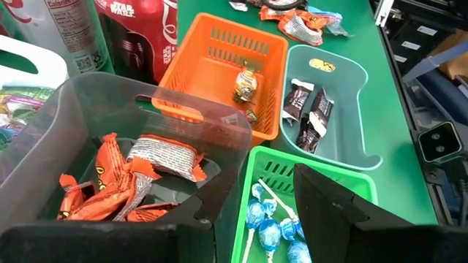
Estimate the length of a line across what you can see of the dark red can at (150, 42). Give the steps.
Actual span ~ 5.9 cm
Edges: (107, 42), (176, 42)
Span in pixels = 176 - 107 = 69 px
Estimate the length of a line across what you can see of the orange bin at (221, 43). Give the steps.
Actual span ~ 11.7 cm
Edges: (181, 45), (280, 99)
Span in pixels = sqrt((280 - 181)**2 + (99 - 45)**2) = 113 px
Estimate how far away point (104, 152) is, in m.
0.194
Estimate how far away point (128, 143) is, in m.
0.230
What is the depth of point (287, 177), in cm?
21.9
